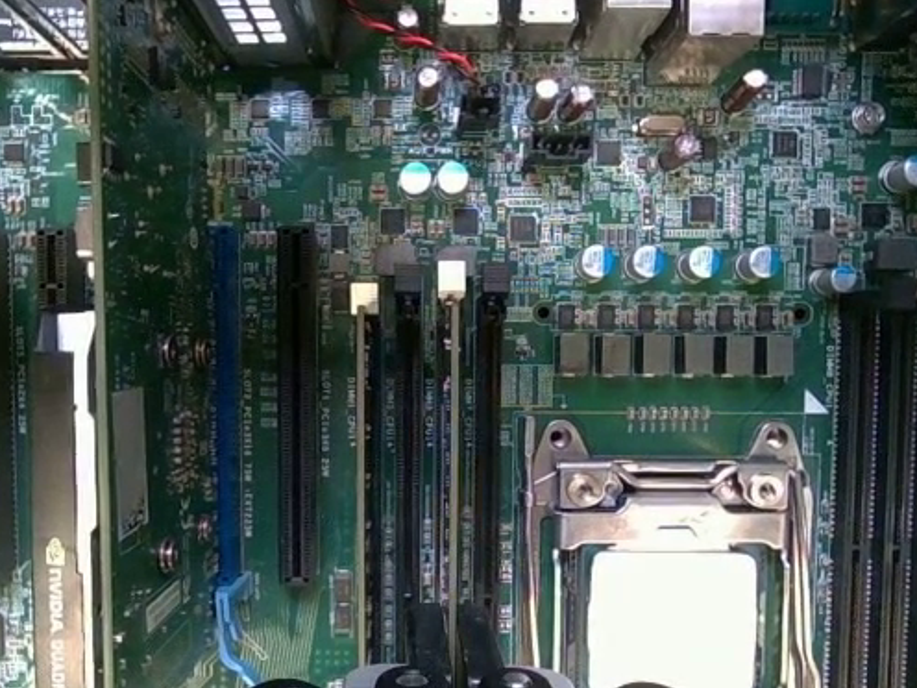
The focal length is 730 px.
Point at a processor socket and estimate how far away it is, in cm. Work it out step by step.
Pixel: (670, 598)
Endpoints: (555, 578), (810, 578)
Size in pixels = 810 − 555 = 255 px
Physical size ≈ 6.6 cm
Distance from the camera = focal length × physical size / size in pixels = 730 × 6.6 / 255 = 18.9 cm
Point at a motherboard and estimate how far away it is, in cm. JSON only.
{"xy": [690, 193], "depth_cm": 18.6}
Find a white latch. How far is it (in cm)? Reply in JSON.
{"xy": [450, 280], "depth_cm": 16.9}
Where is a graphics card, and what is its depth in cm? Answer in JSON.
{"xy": [60, 563], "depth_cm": 12.3}
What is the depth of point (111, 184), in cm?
12.2
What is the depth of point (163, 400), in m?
0.15
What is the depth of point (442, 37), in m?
0.18
